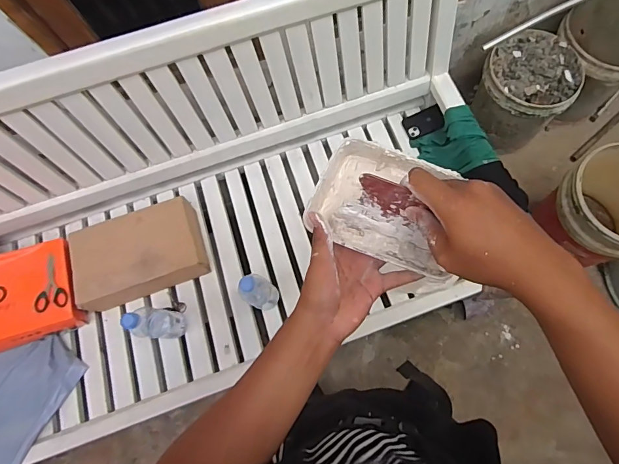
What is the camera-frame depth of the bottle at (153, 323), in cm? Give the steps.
Edge pixels: (120, 323), (187, 323)
Actual span parallel to the image plane ≈ 15.9 cm
Span in the image = 187 - 120 = 67 px
Focal length ≈ 400 px
Distance = focal length · actual span / span in the image = 400 · 15.9 / 67 = 94.9 cm
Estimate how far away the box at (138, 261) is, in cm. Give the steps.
Edge pixels: (72, 278), (202, 234)
Actual span parallel to the image plane ≈ 36.8 cm
Span in the image = √((202 - 72)² + (278 - 234)²) = 137 px
Distance = focal length · actual span / span in the image = 400 · 36.8 / 137 = 107.4 cm
